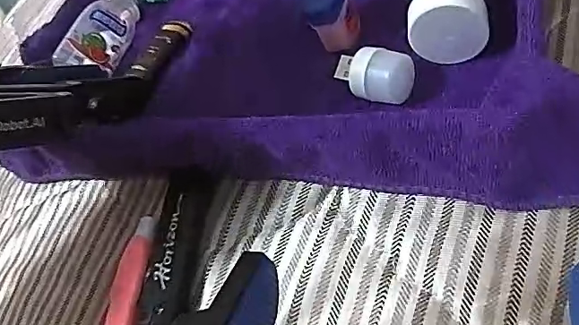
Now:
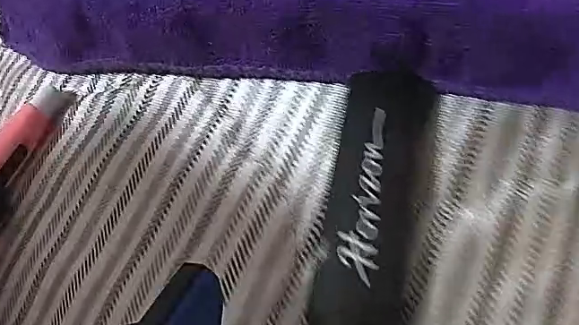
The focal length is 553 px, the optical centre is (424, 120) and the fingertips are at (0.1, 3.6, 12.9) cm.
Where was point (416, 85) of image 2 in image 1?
[205, 176]
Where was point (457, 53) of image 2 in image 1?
[215, 157]
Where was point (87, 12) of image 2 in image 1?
[39, 149]
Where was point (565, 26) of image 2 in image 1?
[253, 137]
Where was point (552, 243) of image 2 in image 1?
[279, 277]
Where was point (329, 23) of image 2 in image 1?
[145, 151]
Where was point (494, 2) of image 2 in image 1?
[217, 128]
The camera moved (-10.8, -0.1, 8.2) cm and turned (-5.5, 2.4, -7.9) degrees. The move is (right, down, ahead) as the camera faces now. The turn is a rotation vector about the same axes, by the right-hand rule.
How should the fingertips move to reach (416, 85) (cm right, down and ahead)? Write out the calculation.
Same point in image 1: (205, 176)
Lens distortion: too large to triangulate
Depth ≈ 15.0 cm
Right of the camera = (x − centre x) × depth ÷ focal length = (416 − 424) × 15.0 ÷ 553 = -0.2 cm
Down from the camera = (y − centre y) × depth ÷ focal length = (85 − 120) × 15.0 ÷ 553 = -0.9 cm
Offset = (right, down, depth) − fingertips = (-0.2, -0.9, 15.0) − (0.1, 3.6, 12.9) = (-0.3, -4.5, 2.1) cm
Would closing now pinch that exact spot? no
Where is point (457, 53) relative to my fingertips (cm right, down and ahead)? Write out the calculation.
Same point in image 1: (215, 157)
Lens distortion: small
With the camera's turn undone = (215, 157) rotated by (5.5, -2.4, 7.9) degrees = (188, 73)
Parallax in x = 188 − 457 = -269 px
Pixels from centre = 188 − 424 = -236 px
Depth = (focal length × move right − pixels from centre × move ahead) ÷ parallax = (553 × (-10.8) − (-236) × 8.2) ÷ (-269) = (-5972.4 − (-1935.2)) ÷ (-269) = -4037.2 ÷ (-269) = 15.0 cm
Right of the camera = (x − centre x) × depth ÷ focal length = (457 − 424) × 15.0 ÷ 553 = 0.9 cm
Down from the camera = (y − centre y) × depth ÷ focal length = (53 − 120) × 15.0 ÷ 553 = -1.8 cm
Offset = (right, down, depth) − fingertips = (0.9, -1.8, 15.0) − (0.1, 3.6, 12.9) = (0.8, -5.4, 2.1) cm
Would closing now pinch that exact spot? no
